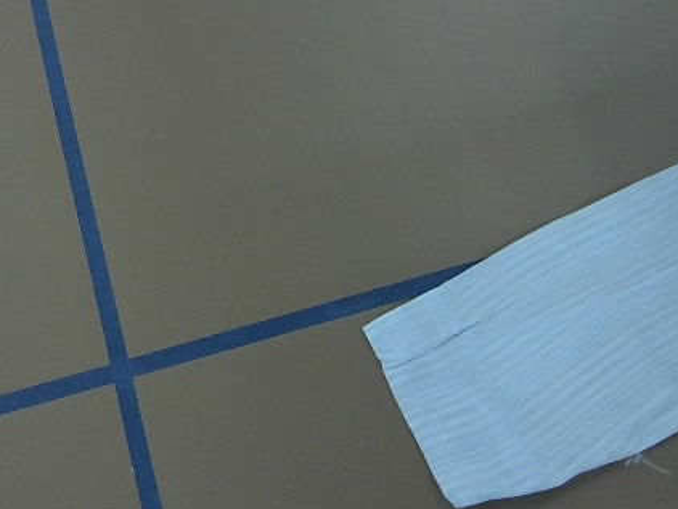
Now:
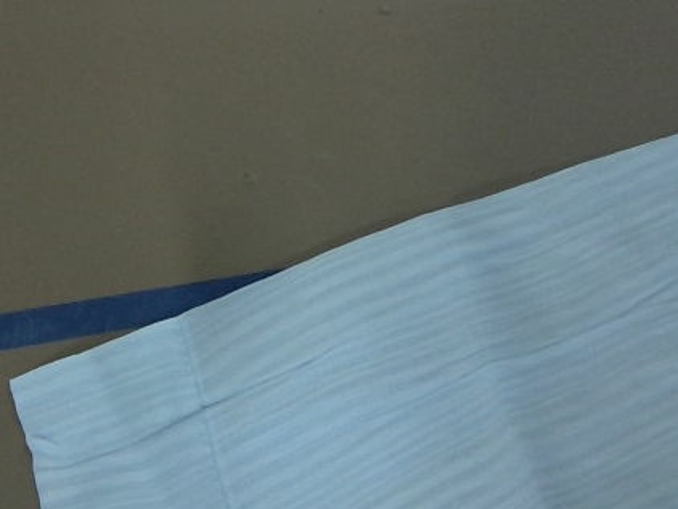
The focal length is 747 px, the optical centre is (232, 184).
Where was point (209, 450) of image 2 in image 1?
[470, 351]
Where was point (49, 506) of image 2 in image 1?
[396, 386]
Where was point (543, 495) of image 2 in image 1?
[660, 360]
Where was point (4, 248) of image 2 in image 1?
[346, 263]
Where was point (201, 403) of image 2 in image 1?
[461, 328]
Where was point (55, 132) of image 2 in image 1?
[359, 204]
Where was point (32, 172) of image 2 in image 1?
[352, 225]
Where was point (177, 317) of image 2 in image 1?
[439, 286]
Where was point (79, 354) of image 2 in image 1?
[394, 309]
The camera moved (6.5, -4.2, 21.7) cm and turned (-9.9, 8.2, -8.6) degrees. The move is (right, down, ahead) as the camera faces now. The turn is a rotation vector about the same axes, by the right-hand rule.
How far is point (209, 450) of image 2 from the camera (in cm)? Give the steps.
Match in image 1: (470, 351)
Lens distortion: small
Corrected for the turn = (470, 351) rotated by (9.9, -8.2, 8.6) degrees = (336, 240)
Disparity in y = 240 - 450 = -210 px
Pixels from centre = 240 - 184 = 56 px
Depth = (focal length * move down - pixels from centre * move ahead) / disparity = (747 * (-4.2) - 56 * 21.7) / (-210) = (-3137.4 - 1215.2) / (-210) = -4352.6 / (-210) = 20.7 cm
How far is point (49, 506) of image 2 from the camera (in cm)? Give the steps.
Match in image 1: (396, 386)
Lens distortion: small
Corrected for the turn = (396, 386) rotated by (9.9, -8.2, 8.6) degrees = (262, 263)
Disparity in y = 263 - 506 = -243 px
Pixels from centre = 263 - 184 = 79 px
Depth = (focal length * move down - pixels from centre * move ahead) / disparity = (747 * (-4.2) - 79 * 21.7) / (-243) = (-3137.4 - 1714.3) / (-243) = -4851.7 / (-243) = 20.0 cm
